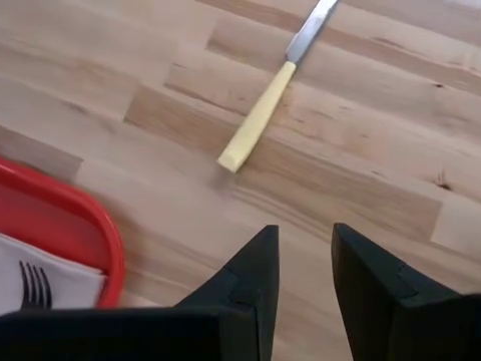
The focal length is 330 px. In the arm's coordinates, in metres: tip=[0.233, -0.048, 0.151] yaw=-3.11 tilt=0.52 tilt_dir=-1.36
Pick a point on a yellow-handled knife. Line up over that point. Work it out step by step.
Yellow-handled knife: at (267, 104)
Spot straight below the gripper: (305, 232)
Error right in the picture: about -0.032 m
Error up in the picture: about 0.109 m
Picture right, in the arm's axes = (cos(yaw), sin(yaw)) = (cos(-3.11), sin(-3.11)) = (-1.000, -0.032)
Picture up, in the arm's axes = (-sin(yaw), cos(yaw)) = (0.032, -1.000)
Move = error right * picture right + error up * picture up = -0.032 * (-1.000, -0.032) + 0.109 * (0.032, -1.000) = (0.035, -0.108) m
New position = tip + move = (0.233, -0.048) + (0.035, -0.108) = (0.268, -0.156) m
Distance to move = sqrt(0.035^2 + (-0.108)^2) = 0.114 m
Lined up already (within 0.02 m)? 0.114 >= 0.02, so no
